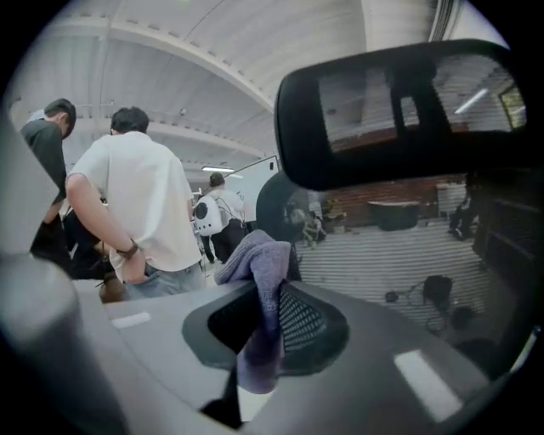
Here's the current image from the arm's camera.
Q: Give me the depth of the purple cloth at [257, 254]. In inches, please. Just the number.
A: 3.6
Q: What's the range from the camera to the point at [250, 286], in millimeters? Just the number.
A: 86
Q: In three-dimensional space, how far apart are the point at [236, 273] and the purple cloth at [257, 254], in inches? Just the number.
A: 1.0
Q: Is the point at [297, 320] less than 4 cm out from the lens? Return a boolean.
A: false
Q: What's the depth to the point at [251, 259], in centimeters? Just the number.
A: 9.2
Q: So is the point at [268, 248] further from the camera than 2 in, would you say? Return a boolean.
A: true
